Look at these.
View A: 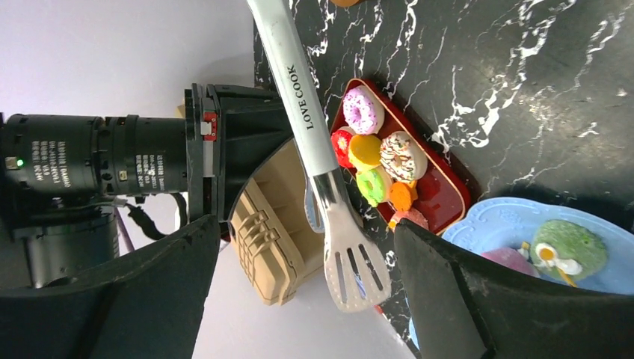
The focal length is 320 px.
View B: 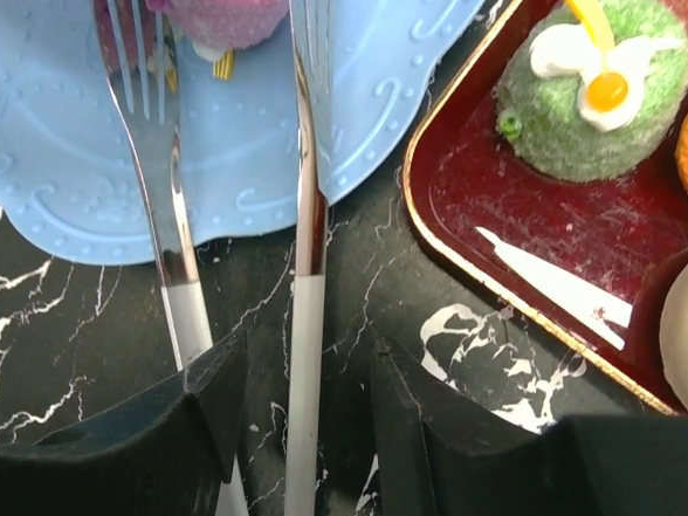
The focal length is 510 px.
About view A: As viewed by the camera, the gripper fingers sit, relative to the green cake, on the left.
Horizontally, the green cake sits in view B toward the right.
